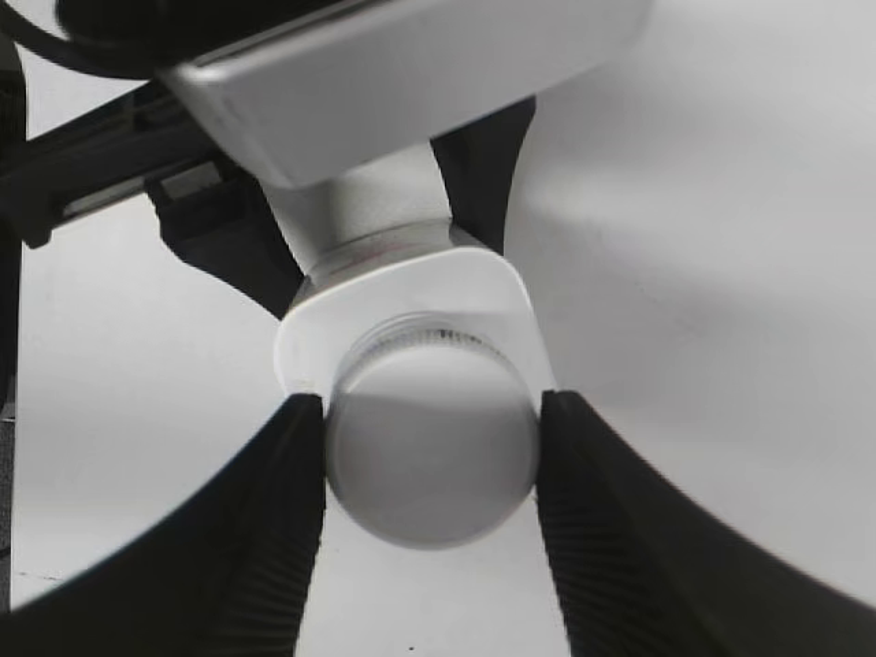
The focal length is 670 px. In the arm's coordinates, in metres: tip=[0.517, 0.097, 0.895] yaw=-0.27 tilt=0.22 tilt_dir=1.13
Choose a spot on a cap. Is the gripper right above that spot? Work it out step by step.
Cap: pixel (431, 444)
Going straight down, the gripper lands at: (434, 444)
Gap right in the picture: about -0.001 m
Gap up in the picture: about 0.002 m
Picture right, in the arm's axes = (cos(yaw), sin(yaw)) = (cos(-0.27), sin(-0.27)) = (0.964, -0.267)
Picture up, in the arm's axes = (-sin(yaw), cos(yaw)) = (0.267, 0.964)
Move = gap right * picture right + gap up * picture up = -0.001 * (0.964, -0.267) + 0.002 * (0.267, 0.964) = (0.000, 0.002) m
Goal = tip + move = (0.517, 0.097) + (0.000, 0.002) = (0.517, 0.099) m
Length of the move = sqrt(0.000^2 + 0.002^2) = 0.002 m
Lined up (within 0.02 m)? 0.002 < 0.02, so yes
